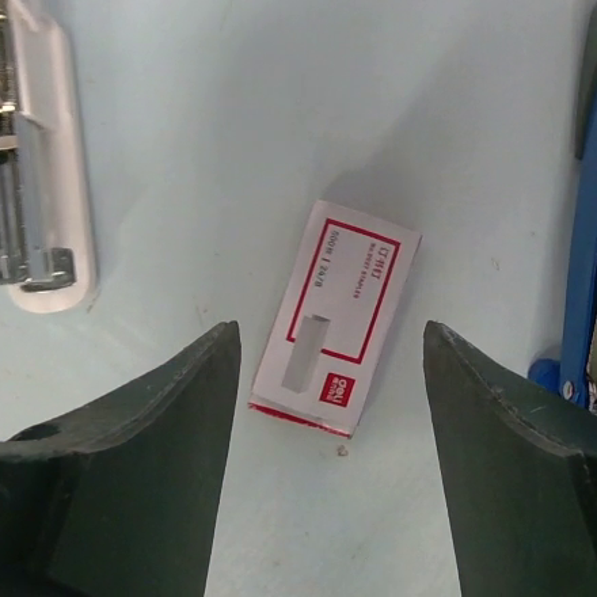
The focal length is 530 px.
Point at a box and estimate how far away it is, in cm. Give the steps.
Location: (353, 261)
Endpoints: (299, 423), (369, 216)
Apparent size = √((369 − 299)² + (423 − 216)²) = 219 px
Physical size ≈ 7.4 cm
Distance from the camera = focal length × physical size / apparent size = 530 × 7.4 / 219 = 17.9 cm
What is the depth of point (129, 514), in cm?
7.0
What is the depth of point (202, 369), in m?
0.11
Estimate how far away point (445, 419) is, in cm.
12.2
